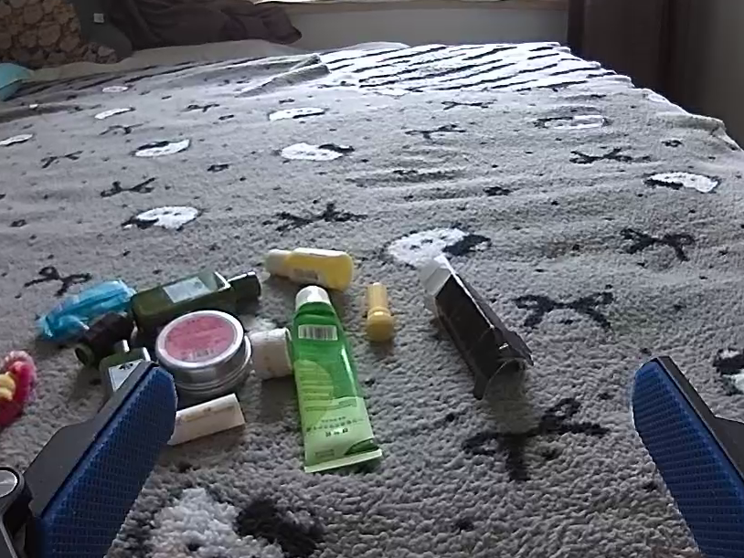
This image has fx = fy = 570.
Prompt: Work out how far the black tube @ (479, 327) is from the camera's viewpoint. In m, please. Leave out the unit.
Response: 0.366

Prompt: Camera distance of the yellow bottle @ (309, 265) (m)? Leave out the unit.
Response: 0.468

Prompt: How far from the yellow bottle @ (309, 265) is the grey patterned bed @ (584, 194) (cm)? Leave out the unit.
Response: 32.3

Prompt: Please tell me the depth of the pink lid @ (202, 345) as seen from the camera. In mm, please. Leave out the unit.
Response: 369

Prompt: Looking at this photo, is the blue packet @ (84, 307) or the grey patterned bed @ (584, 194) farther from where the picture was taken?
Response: grey patterned bed

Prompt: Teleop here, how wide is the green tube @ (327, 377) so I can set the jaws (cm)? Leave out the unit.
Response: 4.0

